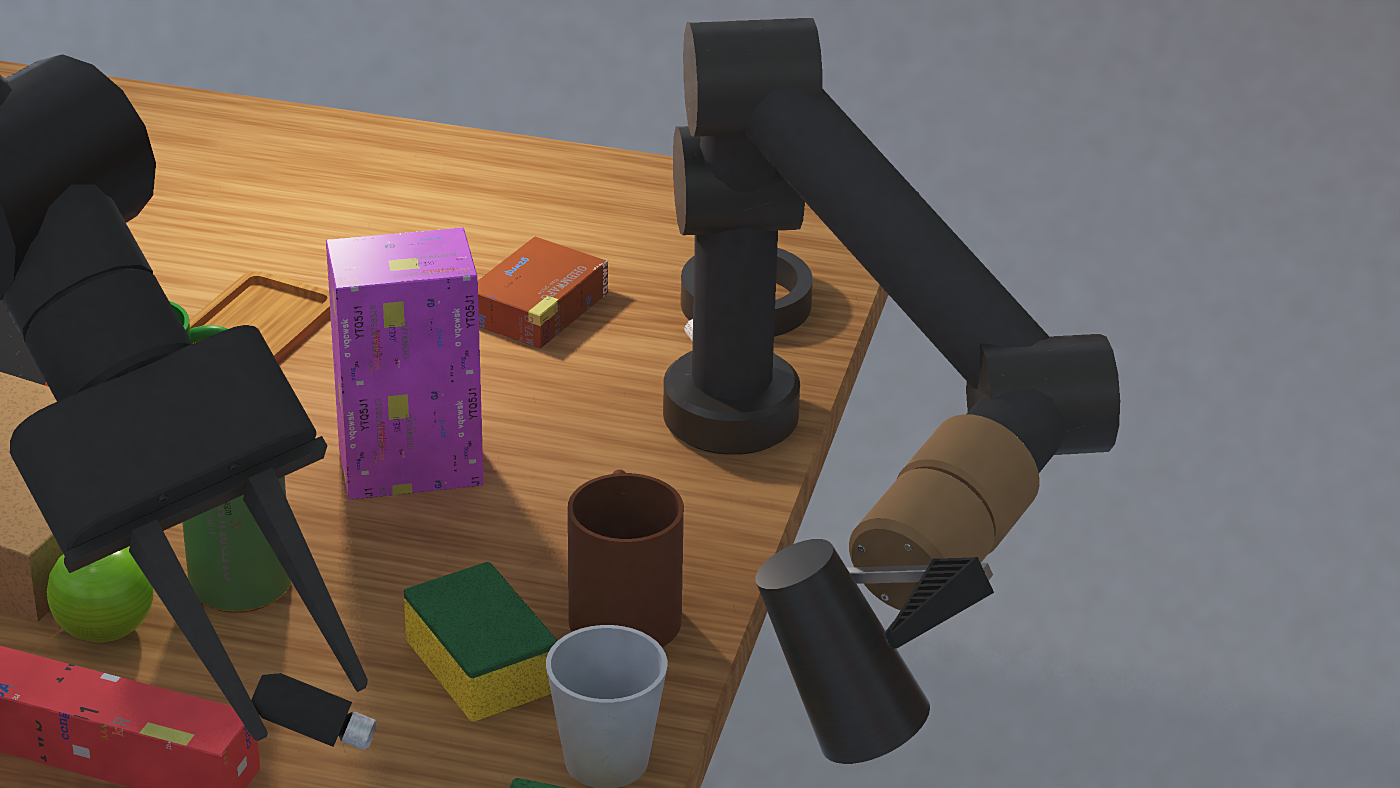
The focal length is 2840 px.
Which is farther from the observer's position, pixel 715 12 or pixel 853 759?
pixel 715 12

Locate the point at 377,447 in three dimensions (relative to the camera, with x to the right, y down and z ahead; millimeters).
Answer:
(-215, 36, 1893)

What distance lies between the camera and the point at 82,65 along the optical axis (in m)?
1.286

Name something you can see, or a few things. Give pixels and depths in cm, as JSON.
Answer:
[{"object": "box", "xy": [406, 362], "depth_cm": 186.1}]

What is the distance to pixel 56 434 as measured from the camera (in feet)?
3.971

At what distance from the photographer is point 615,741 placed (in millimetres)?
1652

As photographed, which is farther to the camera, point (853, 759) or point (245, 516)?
point (245, 516)

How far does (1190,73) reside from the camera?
175.90 inches

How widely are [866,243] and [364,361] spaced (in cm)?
34.4

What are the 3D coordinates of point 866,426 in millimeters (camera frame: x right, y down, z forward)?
(213, 42, 3641)

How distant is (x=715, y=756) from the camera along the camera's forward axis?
3.108m

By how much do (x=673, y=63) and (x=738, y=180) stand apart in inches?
104.06

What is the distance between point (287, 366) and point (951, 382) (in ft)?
5.891

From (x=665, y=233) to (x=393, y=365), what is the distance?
40.6 cm

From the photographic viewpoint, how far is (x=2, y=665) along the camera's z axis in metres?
1.692

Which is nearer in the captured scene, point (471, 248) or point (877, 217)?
point (877, 217)

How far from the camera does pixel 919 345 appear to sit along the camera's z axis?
380.1cm

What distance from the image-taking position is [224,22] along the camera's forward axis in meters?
4.551
